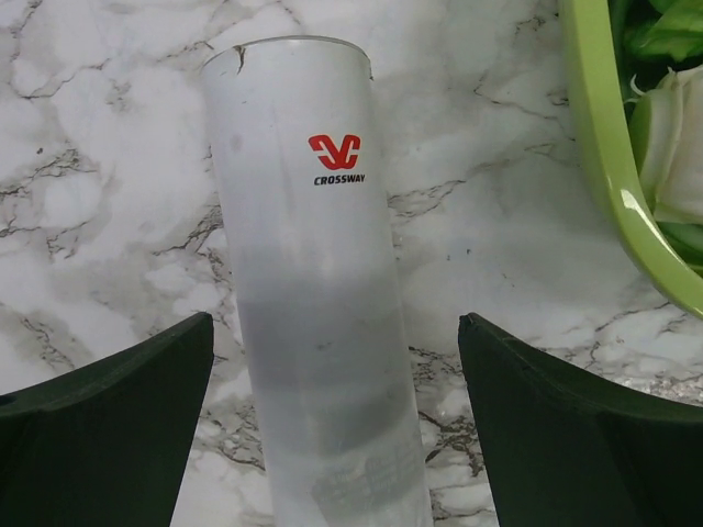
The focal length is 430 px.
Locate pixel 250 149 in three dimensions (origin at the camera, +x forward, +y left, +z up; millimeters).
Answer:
(144, 35, 40)

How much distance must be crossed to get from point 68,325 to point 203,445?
0.100m

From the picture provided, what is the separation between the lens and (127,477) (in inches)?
3.64

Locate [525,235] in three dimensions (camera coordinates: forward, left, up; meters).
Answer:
(0.196, -0.078, 0.015)

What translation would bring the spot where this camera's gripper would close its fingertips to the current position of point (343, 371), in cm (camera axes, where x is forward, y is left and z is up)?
(0.1, -0.2, -1.7)

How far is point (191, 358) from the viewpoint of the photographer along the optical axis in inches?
5.04

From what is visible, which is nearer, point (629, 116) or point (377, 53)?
point (629, 116)

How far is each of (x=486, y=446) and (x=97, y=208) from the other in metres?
0.218

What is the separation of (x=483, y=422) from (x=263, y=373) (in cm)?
7.8

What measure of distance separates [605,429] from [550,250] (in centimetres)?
14.5

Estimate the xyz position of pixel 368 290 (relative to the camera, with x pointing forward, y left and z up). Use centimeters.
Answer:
(15.2, -0.5, -0.8)

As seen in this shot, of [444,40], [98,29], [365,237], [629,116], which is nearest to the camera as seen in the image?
[629,116]

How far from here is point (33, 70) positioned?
222 millimetres

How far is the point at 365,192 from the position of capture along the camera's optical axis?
0.500 feet

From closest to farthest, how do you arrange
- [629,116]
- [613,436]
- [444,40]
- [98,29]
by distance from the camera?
[613,436] < [629,116] < [444,40] < [98,29]

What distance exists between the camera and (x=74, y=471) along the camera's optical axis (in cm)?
7.5

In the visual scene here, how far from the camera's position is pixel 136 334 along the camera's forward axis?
22.9 cm

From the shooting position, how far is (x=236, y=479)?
23.0 centimetres

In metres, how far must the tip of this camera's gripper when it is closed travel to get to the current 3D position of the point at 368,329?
0.012

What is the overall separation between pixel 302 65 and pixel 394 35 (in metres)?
0.076

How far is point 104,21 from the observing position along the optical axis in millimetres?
214

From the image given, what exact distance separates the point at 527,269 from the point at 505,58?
0.312 ft

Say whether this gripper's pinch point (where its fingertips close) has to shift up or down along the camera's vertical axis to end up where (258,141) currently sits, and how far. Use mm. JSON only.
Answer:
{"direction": "up", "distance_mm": 61}

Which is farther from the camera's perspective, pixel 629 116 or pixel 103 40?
pixel 103 40

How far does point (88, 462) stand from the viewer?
79 millimetres

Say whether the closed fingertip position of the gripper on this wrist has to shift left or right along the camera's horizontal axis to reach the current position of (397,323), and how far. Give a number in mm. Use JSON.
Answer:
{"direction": "right", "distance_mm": 23}

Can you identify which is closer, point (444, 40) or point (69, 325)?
point (444, 40)
